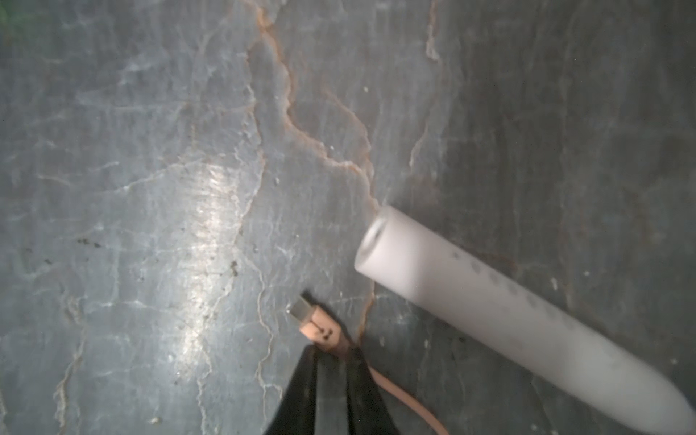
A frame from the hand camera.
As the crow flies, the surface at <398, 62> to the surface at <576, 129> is 0.07 m.
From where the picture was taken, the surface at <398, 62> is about 0.09 m away.
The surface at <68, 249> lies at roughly 0.09 m from the camera.
